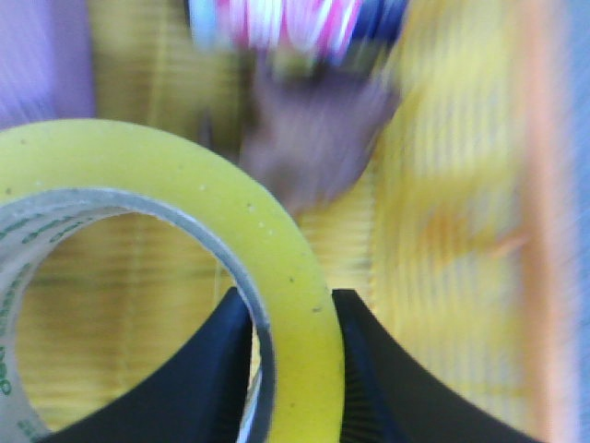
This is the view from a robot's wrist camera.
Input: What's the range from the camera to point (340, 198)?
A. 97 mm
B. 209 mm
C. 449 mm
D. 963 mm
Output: B
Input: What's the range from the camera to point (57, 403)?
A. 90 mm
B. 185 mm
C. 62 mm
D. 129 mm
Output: B
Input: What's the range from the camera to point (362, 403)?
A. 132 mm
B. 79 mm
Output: B
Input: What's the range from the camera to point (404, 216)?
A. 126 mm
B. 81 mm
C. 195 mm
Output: C
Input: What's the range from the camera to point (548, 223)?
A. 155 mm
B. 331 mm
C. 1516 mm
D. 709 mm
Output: A
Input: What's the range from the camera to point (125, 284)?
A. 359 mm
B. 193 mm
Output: B
